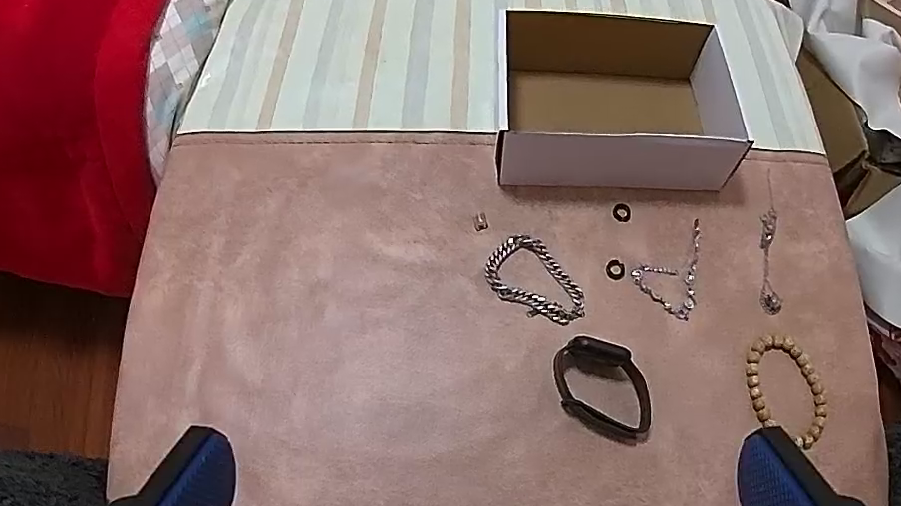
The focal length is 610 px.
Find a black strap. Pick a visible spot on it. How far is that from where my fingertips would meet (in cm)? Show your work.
Where the fingertips would meet: pixel (482, 412), depth ≈ 13.1 cm
Black strap: pixel (586, 352), depth ≈ 38.0 cm
Forward = object depth - fingertip depth = 38.0 - 13.1 = 24.9 cm
Right of the fingertips ≈ 6.5 cm
Down from the fingertips ≈ 2.8 cm
Distance = √(forward² + right² + down²) = √(24.9² + 6.5² + 2.8²) = 25.9 cm
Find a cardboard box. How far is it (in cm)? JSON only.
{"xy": [608, 100], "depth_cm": 49.6}
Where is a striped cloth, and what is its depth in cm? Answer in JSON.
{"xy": [320, 46], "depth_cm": 51.8}
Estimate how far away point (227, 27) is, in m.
0.527
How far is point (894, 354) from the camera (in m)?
0.761
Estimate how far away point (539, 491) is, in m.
0.366
